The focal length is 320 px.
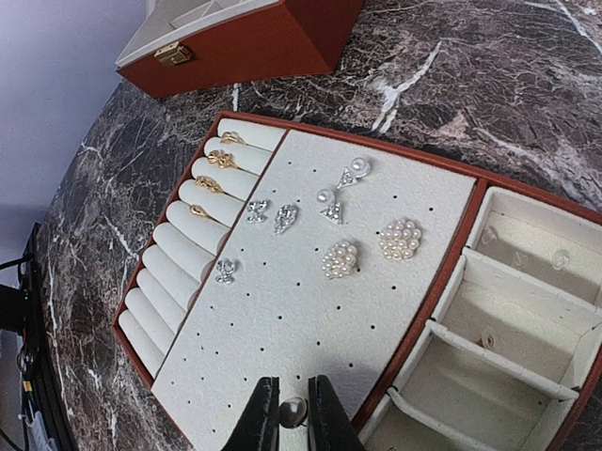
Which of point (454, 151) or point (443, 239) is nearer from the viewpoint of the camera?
point (443, 239)

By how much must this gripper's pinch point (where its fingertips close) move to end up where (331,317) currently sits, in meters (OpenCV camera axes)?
(0.013, -0.021, 0.013)

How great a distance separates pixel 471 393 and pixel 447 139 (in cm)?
10.4

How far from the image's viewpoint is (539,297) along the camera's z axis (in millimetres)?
77

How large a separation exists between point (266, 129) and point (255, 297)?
0.085 metres

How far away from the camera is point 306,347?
108mm

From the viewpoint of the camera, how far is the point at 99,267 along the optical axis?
0.847 feet

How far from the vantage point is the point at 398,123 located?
0.474 ft

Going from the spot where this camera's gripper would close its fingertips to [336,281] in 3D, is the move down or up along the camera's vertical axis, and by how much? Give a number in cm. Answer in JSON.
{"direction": "up", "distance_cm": 3.3}

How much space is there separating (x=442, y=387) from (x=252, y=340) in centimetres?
7.3

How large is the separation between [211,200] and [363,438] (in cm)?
12.9

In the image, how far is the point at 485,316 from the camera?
0.095 metres

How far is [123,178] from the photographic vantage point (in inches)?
11.34

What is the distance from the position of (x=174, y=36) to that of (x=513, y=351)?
0.263 metres

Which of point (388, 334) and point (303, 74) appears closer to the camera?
point (388, 334)

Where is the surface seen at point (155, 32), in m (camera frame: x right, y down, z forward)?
(-0.147, -0.209, 0.283)

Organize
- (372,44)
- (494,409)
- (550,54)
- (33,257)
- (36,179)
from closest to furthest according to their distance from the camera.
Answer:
(494,409) < (550,54) < (372,44) < (33,257) < (36,179)

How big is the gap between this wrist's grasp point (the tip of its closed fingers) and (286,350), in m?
0.019

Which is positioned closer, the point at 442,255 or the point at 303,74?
the point at 442,255

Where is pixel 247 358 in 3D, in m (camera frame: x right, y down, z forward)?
(-0.017, 0.052, 0.118)

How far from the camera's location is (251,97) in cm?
21.5

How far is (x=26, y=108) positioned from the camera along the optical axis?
388mm

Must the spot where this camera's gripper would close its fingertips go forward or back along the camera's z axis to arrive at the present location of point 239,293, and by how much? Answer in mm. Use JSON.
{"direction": "forward", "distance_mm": 37}

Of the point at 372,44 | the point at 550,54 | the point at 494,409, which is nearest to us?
the point at 494,409

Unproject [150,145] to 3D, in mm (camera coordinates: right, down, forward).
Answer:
(-134, -77, 278)

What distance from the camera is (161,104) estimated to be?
0.983 feet
